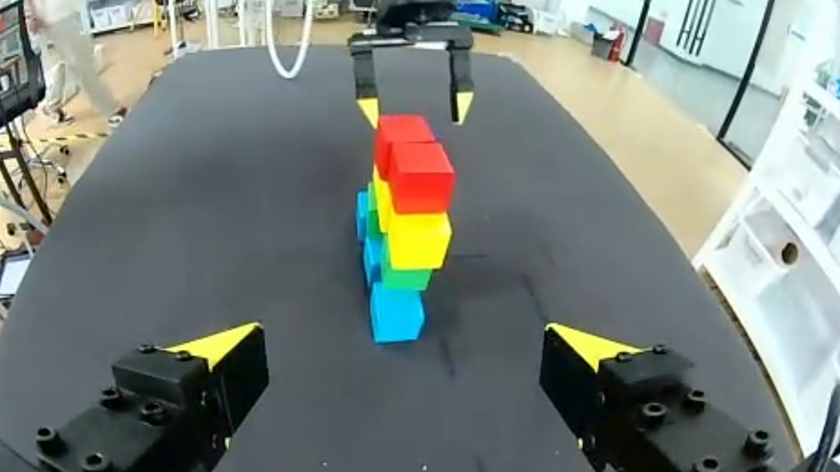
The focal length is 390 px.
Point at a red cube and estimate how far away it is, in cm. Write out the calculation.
Location: (420, 180)
Edges: (421, 144), (421, 213)
Apparent size = 213 − 144 = 69 px
True size ≈ 3.9 cm
Distance from the camera = focal length × true size ÷ apparent size = 390 × 3.9 ÷ 69 = 22.0 cm
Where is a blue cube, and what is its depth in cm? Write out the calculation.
Location: (396, 309)
Edges: (371, 312), (423, 312)
Apparent size = 423 − 371 = 52 px
True size ≈ 3.4 cm
Distance from the camera = focal length × true size ÷ apparent size = 390 × 3.4 ÷ 52 = 25.5 cm
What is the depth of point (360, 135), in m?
0.445
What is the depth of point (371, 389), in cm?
21.9
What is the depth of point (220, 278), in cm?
26.4
